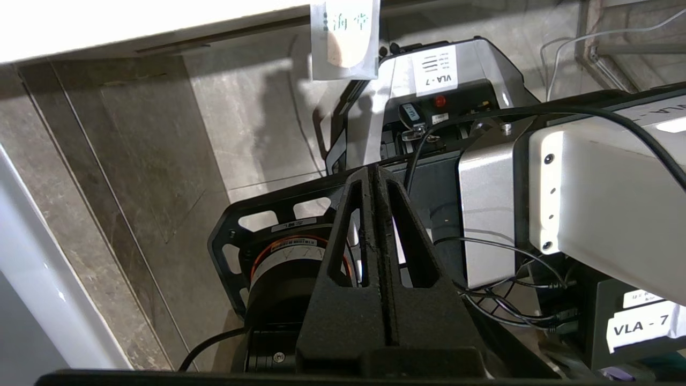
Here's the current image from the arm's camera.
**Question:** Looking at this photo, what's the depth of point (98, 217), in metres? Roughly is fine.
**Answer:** Somewhere near 0.49 m.

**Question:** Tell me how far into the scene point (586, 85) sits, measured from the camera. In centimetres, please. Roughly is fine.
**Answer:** 114 cm or so.

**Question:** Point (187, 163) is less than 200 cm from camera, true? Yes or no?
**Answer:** Yes

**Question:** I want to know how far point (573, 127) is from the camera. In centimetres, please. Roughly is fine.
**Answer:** About 31 cm from the camera.

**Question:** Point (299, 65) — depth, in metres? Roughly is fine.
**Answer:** Estimated at 1.01 m.

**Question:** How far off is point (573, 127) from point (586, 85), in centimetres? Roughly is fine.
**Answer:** approx 106 cm

